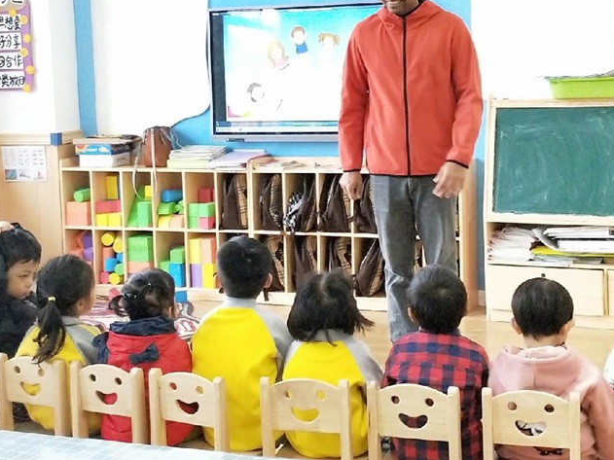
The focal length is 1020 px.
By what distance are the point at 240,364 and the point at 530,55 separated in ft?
9.35

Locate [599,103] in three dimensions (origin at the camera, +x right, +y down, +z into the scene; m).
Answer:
(1.28, -0.55, 4.47)

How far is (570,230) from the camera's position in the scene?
15.0 feet

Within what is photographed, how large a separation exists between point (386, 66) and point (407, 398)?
140cm

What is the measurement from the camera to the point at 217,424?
2.21 meters

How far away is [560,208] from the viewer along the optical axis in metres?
4.57

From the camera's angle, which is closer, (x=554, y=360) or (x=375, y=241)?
(x=554, y=360)

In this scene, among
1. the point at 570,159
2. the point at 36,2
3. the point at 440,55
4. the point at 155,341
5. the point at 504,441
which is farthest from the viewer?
the point at 36,2

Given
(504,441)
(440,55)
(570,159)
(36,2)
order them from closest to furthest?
(504,441) → (440,55) → (570,159) → (36,2)

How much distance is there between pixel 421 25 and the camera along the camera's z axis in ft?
10.6

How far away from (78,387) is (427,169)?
136 cm

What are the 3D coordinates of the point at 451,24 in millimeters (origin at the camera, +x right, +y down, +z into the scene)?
(456, -646, 3211)

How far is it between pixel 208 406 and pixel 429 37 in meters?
1.50

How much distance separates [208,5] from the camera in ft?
17.6

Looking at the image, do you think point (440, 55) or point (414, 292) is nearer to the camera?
point (414, 292)

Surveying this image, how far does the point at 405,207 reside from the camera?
3308mm

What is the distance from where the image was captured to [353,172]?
3.34 m

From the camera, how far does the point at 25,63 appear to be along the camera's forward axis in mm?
5471

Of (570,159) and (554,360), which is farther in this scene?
(570,159)

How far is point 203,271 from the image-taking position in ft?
17.4

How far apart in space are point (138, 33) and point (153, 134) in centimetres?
62

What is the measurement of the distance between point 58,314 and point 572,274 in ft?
8.74

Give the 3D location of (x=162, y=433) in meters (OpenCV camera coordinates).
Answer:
(-0.33, 0.47, 2.34)
